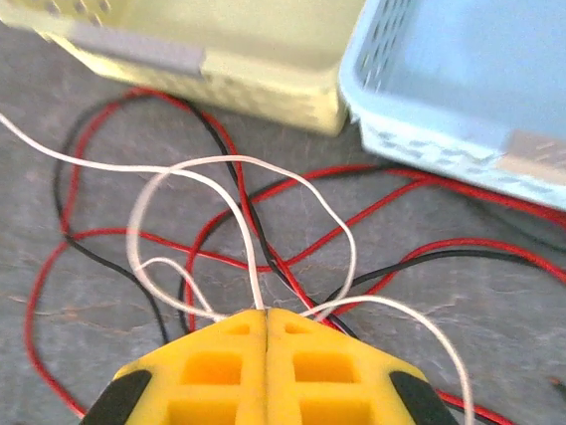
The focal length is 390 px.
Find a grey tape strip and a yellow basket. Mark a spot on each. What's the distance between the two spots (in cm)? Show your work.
Grey tape strip: pixel (176, 57), depth ≈ 17.8 cm
Yellow basket: pixel (242, 29), depth ≈ 27.1 cm
Offset in the image plane ≈ 5.5 cm
Depth offset = 27.1 − 17.8 = 9.3 cm
Straight-line distance = √(offset in the image plane² + depth offset²) = √(5.5² + 9.3²) = 10.8 cm
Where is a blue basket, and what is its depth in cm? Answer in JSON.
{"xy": [461, 76], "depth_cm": 22.5}
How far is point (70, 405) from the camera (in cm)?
22.8
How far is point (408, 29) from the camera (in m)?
0.239
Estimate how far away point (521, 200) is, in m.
0.199
